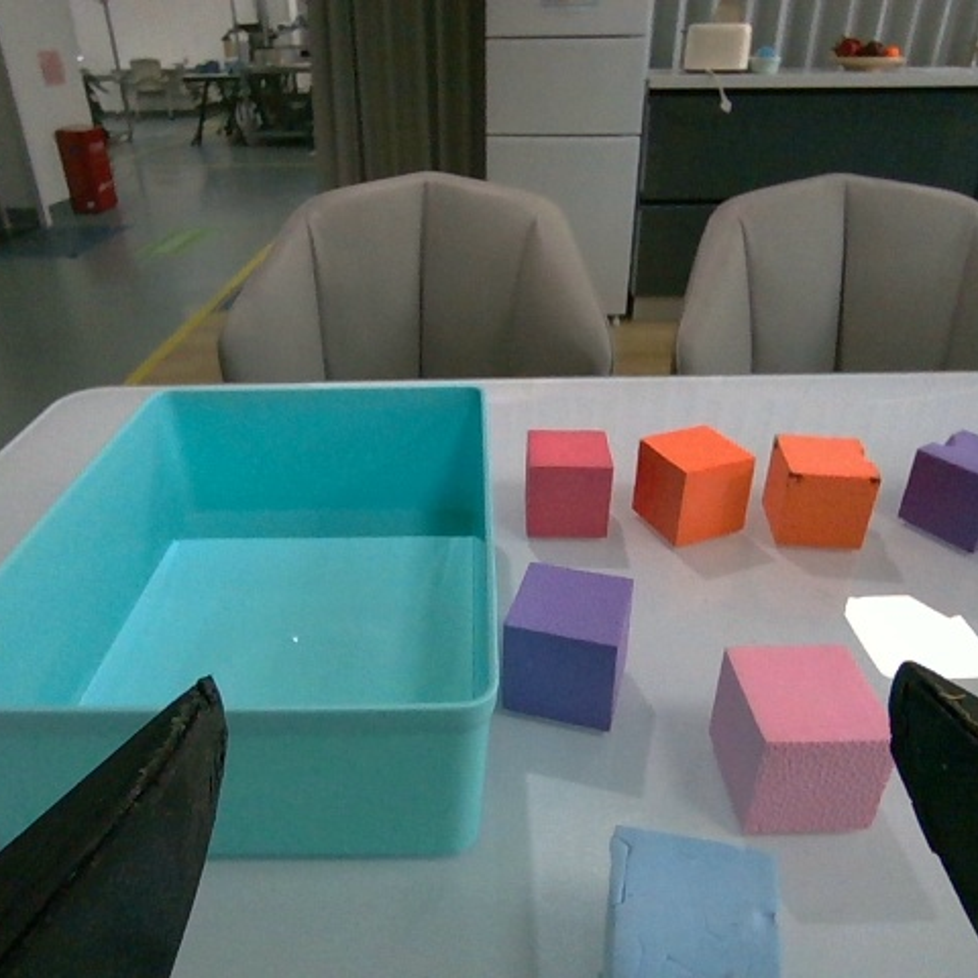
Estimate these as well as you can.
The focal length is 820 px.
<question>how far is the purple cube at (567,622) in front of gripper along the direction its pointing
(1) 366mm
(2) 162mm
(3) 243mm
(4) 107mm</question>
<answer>3</answer>
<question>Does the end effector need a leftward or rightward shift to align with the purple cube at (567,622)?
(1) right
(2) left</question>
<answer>1</answer>
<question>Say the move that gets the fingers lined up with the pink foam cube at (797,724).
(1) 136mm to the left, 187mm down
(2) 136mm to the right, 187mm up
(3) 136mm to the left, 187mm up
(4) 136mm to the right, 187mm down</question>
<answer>4</answer>
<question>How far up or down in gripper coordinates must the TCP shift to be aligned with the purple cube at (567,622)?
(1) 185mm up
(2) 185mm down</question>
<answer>2</answer>
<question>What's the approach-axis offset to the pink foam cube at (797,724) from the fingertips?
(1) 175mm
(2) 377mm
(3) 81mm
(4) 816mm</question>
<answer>1</answer>
